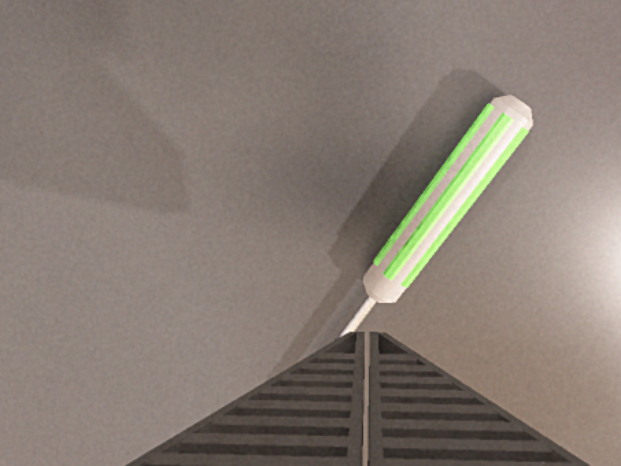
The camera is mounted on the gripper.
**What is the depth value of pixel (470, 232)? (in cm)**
14.4 centimeters

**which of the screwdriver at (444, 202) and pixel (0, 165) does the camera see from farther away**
Pixel (0, 165)

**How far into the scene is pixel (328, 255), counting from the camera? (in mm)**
152 millimeters

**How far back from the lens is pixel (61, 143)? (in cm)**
14.5 centimeters

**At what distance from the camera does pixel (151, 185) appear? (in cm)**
14.8 centimeters

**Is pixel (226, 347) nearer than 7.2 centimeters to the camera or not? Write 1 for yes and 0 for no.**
0

